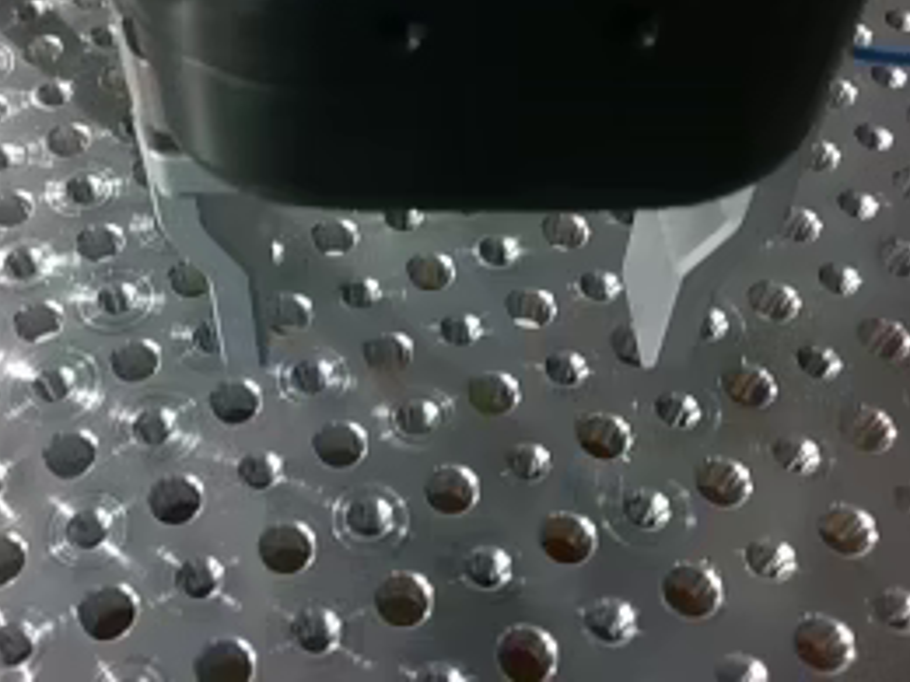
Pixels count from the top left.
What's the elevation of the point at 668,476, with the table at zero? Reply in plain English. Its height is 0.000 m.
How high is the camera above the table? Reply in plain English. The camera is at 0.162 m.
